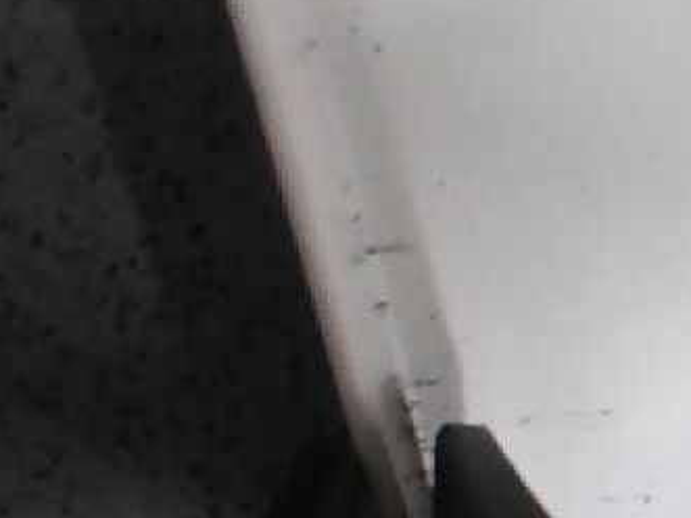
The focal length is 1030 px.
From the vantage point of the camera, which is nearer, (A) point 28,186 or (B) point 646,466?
(A) point 28,186

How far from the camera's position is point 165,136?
4.66 inches

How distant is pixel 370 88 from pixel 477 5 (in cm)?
1.6

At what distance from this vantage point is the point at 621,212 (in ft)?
0.43

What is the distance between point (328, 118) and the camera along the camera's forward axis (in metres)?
0.12

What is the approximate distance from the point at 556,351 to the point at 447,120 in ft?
0.11

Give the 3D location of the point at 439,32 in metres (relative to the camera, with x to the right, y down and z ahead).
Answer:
(0.011, -0.027, 0.121)

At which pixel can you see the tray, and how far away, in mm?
[641, 203], 131 mm

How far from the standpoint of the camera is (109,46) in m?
0.12

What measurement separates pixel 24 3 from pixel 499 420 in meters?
0.08

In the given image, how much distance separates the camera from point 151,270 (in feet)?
0.39

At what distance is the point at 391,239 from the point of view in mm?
127

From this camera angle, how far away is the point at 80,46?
11.5 centimetres

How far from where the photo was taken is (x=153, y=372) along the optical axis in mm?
122

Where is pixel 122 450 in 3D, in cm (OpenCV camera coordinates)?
(-2.6, 2.2, 12.2)
